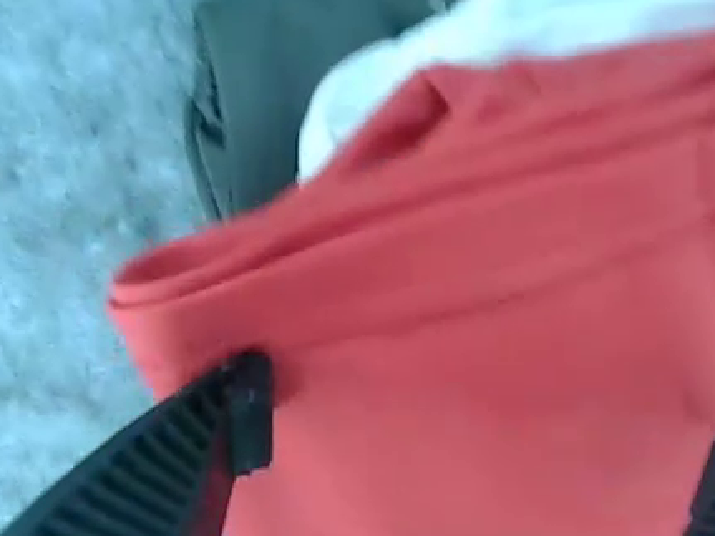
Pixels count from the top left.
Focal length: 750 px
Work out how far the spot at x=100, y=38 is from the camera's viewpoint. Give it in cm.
About 16.8 centimetres from the camera.
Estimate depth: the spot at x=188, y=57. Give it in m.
The camera is 0.170 metres from the spot at x=188, y=57.
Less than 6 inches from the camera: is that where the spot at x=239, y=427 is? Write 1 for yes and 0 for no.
1
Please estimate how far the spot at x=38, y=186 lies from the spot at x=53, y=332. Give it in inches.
They're about 1.4 inches apart.
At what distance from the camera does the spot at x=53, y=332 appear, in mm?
I'd say 185 millimetres.
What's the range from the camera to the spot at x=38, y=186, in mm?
Close to 176 millimetres.
